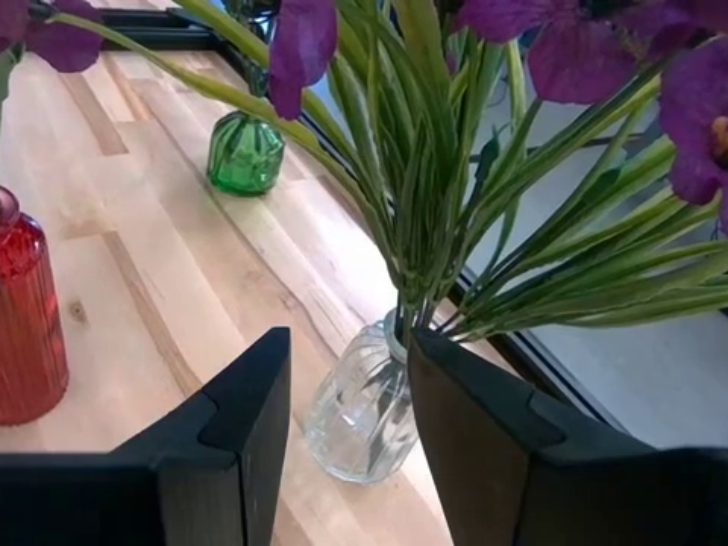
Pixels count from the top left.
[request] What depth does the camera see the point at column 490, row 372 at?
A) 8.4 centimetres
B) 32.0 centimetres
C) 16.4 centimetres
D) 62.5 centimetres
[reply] A
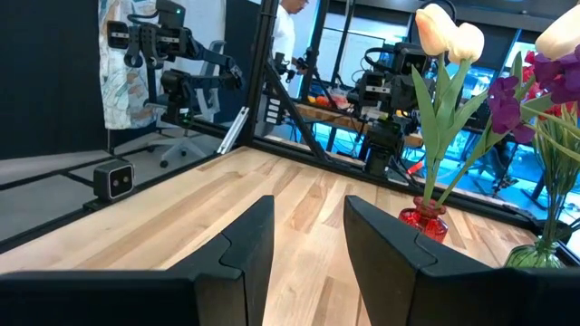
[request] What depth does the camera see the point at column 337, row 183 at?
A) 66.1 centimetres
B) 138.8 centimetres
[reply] A
